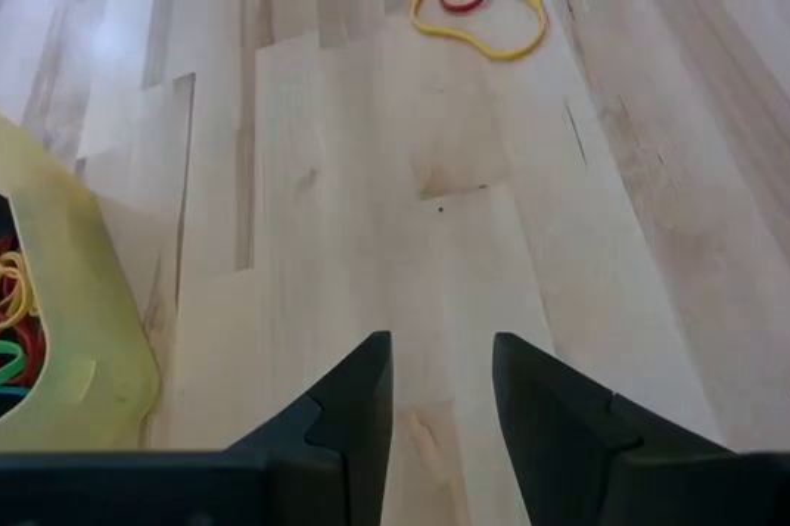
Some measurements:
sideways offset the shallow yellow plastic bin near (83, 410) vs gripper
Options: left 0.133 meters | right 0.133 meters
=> left 0.133 meters
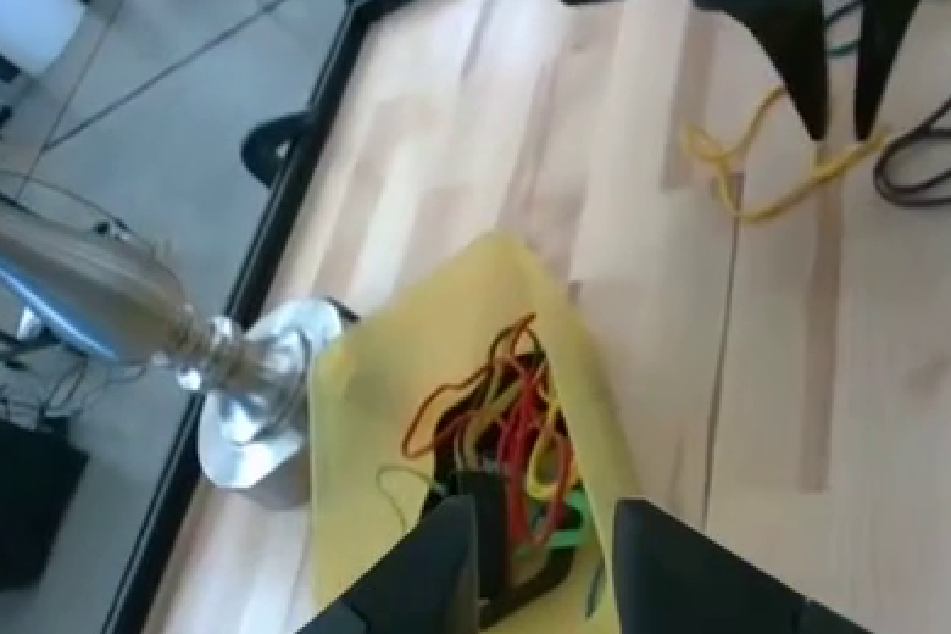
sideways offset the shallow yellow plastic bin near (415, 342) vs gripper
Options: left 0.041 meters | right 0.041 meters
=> left 0.041 meters
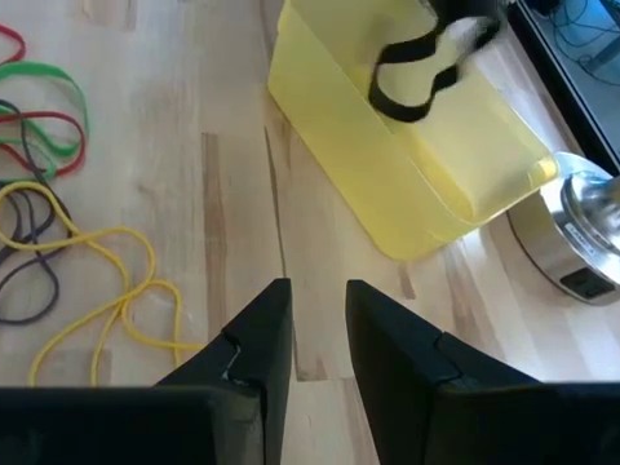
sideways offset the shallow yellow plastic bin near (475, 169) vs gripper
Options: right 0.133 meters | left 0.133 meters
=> right 0.133 meters
